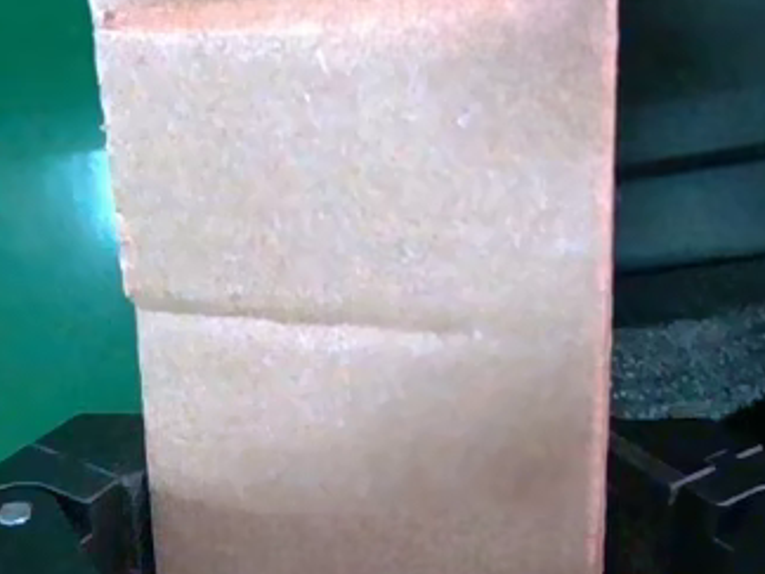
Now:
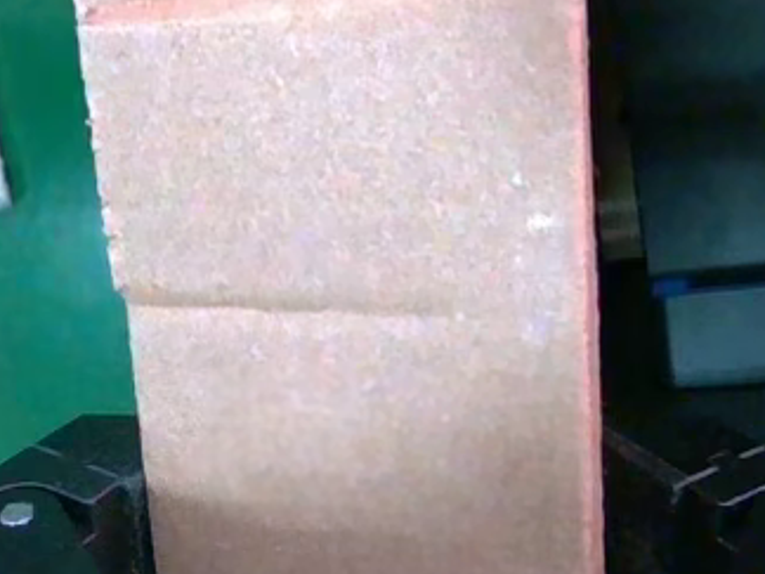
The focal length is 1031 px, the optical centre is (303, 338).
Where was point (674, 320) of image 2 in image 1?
hidden
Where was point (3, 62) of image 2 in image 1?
out of view
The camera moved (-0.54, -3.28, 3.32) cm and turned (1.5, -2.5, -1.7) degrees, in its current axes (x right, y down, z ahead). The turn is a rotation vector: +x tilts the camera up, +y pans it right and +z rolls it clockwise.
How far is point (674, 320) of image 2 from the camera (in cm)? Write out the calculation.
Same point in image 1: hidden, so can't triangulate
Depth ≈ 43.2 cm
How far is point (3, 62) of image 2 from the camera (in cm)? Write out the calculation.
Same point in image 1: out of view, so can't triangulate
Depth ≈ 129.7 cm
